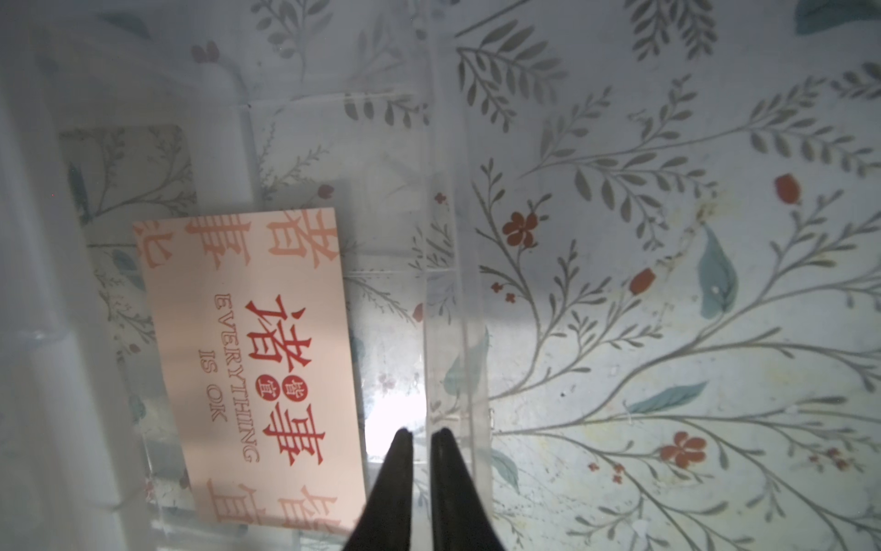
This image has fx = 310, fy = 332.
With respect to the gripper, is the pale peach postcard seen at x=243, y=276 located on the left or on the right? The pale peach postcard seen at x=243, y=276? left.
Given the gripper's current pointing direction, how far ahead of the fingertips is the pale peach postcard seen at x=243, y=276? Approximately 60 mm.
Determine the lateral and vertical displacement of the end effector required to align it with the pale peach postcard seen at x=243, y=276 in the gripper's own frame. The gripper should go 84 mm to the left and 23 mm up.
